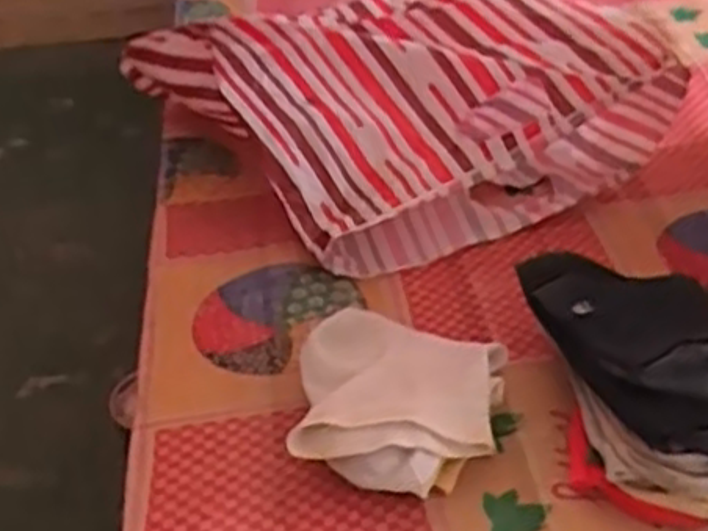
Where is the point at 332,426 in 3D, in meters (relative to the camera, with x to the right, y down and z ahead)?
(-0.010, 0.081, 0.517)

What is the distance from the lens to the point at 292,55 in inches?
31.22

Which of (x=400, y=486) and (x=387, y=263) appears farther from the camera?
(x=387, y=263)

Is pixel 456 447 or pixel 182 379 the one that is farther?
pixel 182 379

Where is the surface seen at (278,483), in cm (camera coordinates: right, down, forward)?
(-4.0, 11.7, 55.2)

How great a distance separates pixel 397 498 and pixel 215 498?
9.6 centimetres

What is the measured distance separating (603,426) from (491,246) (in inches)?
8.94

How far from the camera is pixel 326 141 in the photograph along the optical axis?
774mm

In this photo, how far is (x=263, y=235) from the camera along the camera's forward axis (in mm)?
732

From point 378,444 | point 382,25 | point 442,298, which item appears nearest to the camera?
point 378,444

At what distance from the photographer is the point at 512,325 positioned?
64.1 cm

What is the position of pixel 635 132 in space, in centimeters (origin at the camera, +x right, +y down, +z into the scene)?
(20.6, -9.8, 73.1)

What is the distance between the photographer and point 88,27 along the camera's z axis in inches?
88.44

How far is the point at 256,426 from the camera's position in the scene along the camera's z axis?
1.918 ft

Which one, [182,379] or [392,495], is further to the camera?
[182,379]

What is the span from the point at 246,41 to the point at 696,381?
44.5 cm

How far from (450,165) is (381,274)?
89mm

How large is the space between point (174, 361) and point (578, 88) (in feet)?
1.107

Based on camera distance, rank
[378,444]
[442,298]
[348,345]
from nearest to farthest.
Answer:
[378,444] < [348,345] < [442,298]

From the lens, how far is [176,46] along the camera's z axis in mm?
821

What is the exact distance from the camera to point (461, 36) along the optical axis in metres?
0.798

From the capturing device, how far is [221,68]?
32.10 inches

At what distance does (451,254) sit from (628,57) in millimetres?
213
